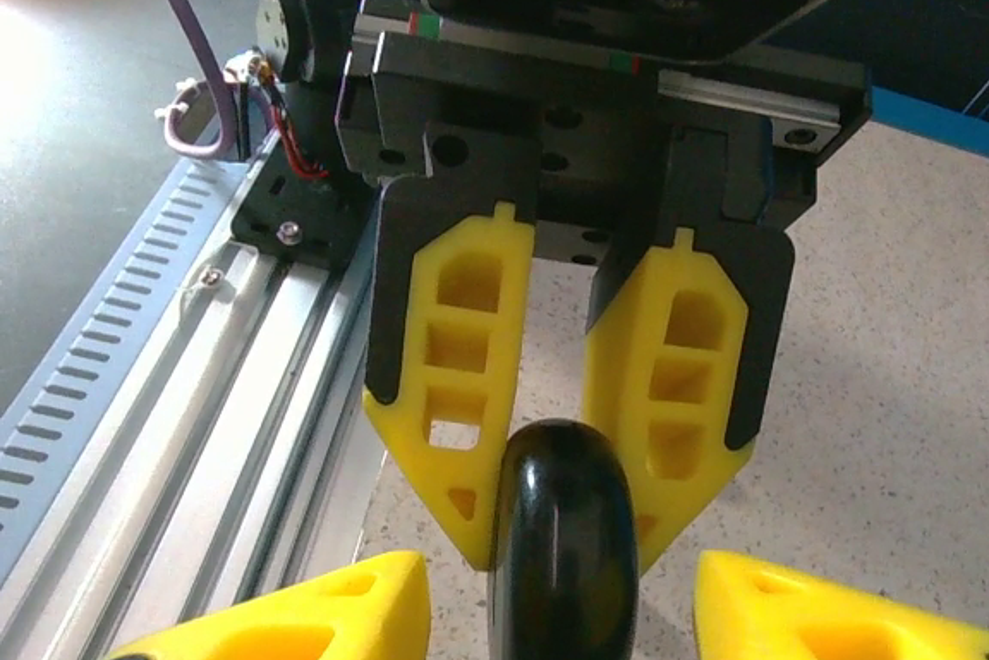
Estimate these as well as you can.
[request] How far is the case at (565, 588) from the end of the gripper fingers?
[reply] My estimate: 0.001 m.
